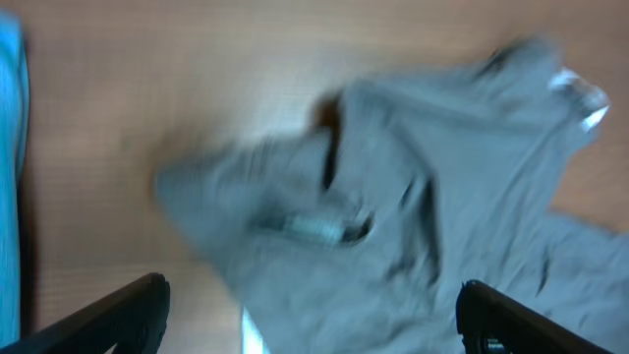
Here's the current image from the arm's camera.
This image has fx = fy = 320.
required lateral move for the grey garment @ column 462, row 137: right
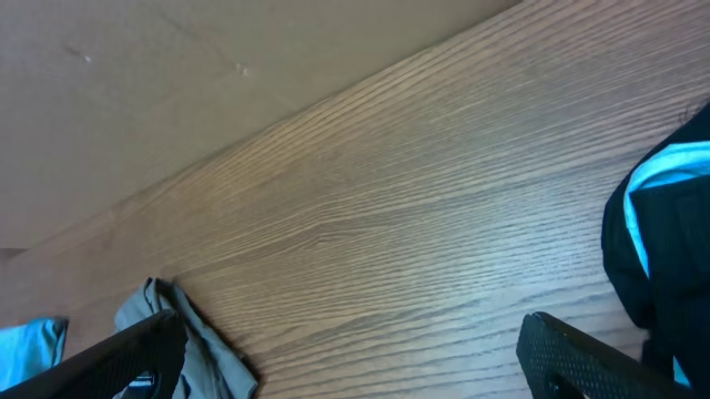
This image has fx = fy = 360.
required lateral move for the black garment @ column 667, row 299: right
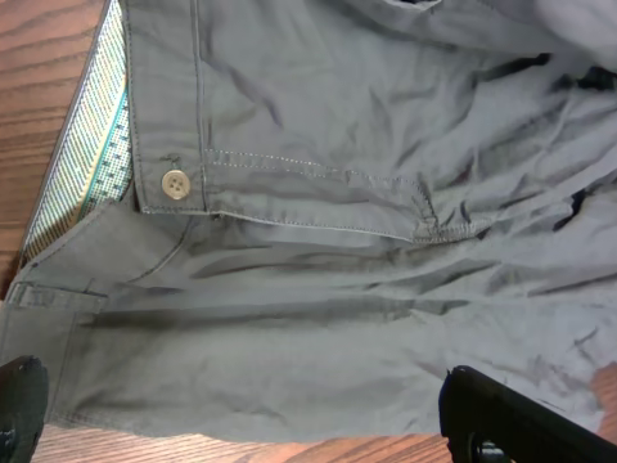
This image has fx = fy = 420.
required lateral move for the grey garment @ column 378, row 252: right
